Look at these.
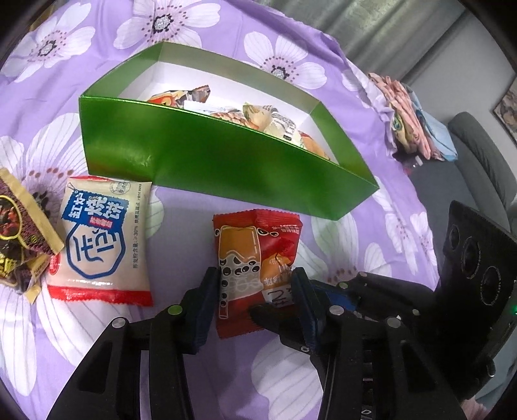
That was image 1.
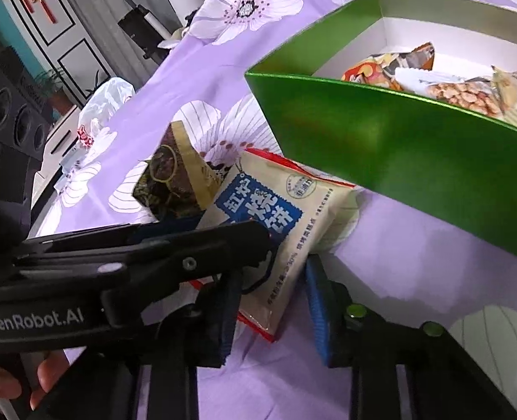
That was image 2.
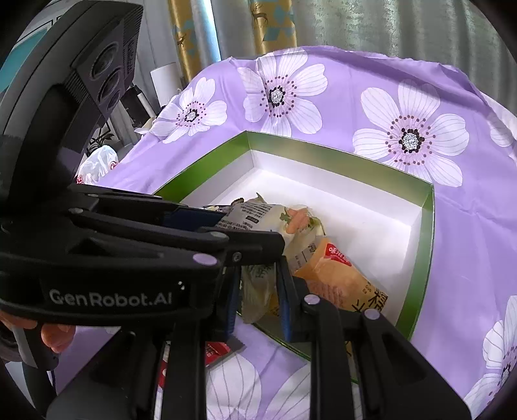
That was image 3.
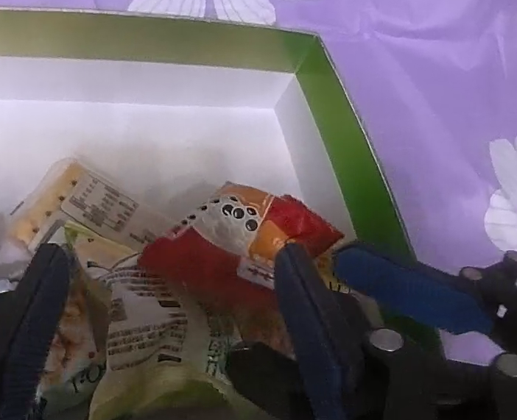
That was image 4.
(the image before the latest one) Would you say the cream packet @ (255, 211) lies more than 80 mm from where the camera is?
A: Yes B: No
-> A: Yes
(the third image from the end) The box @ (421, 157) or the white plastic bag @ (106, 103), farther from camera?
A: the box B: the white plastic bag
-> B: the white plastic bag
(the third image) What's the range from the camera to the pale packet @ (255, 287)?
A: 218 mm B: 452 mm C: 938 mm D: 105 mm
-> D: 105 mm
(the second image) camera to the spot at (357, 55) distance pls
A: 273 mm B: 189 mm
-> B: 189 mm
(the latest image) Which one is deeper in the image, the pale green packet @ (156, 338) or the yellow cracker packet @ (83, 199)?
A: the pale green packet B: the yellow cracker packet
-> B: the yellow cracker packet
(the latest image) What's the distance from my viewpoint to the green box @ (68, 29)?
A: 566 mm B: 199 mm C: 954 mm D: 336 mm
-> B: 199 mm
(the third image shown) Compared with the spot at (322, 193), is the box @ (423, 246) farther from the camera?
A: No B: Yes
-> A: No
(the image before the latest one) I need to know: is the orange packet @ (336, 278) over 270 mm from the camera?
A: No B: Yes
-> A: No
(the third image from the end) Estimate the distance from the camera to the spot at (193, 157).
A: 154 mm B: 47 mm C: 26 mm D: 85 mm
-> A: 154 mm
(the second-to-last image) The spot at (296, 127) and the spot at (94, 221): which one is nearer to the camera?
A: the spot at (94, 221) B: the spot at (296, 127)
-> A: the spot at (94, 221)
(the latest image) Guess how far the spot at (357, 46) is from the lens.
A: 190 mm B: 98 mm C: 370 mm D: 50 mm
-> C: 370 mm
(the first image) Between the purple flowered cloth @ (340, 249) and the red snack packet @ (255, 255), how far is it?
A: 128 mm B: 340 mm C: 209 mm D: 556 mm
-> A: 128 mm
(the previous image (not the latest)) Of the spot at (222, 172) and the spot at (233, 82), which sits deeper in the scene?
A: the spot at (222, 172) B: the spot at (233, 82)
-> B: the spot at (233, 82)
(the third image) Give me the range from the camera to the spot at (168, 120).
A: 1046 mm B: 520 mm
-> B: 520 mm
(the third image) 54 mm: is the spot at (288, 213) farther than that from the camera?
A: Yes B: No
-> A: Yes
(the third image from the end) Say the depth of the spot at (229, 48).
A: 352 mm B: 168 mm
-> A: 352 mm
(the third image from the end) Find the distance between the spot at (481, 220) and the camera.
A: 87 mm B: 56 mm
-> A: 87 mm
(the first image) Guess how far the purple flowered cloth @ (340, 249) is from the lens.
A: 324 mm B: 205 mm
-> B: 205 mm
